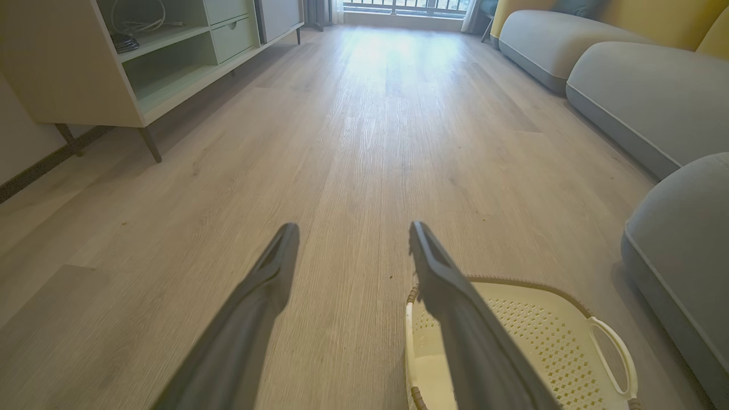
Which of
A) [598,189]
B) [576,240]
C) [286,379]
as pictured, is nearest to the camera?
[286,379]

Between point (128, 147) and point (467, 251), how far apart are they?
1269 mm

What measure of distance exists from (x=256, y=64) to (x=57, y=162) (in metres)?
1.313

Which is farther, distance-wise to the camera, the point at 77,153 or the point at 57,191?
the point at 77,153

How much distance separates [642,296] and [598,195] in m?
0.402

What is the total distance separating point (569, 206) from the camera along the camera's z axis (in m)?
0.859

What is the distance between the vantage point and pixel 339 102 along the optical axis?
1437mm

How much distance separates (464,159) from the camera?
1062 mm

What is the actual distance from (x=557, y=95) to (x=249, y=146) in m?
1.770

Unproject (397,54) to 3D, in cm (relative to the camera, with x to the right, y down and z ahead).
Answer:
(28.9, -114.4, 222.2)

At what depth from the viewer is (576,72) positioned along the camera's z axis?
141.0 centimetres

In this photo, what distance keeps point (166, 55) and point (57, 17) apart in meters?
0.612

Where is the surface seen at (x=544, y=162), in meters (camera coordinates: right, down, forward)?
(0.708, -0.136, 1.063)

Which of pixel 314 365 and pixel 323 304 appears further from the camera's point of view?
pixel 323 304

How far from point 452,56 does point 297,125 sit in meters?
1.669

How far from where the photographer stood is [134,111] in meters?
0.810

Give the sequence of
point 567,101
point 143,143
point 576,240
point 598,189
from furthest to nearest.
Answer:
point 567,101 → point 143,143 → point 598,189 → point 576,240

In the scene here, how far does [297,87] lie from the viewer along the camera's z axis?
1585 mm

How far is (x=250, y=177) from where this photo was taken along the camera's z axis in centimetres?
93.1

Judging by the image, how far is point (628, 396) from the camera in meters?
0.331

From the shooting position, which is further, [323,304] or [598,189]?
[598,189]

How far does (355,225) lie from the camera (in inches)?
30.62

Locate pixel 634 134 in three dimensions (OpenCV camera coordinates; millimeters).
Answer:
(1072, -248, 1045)
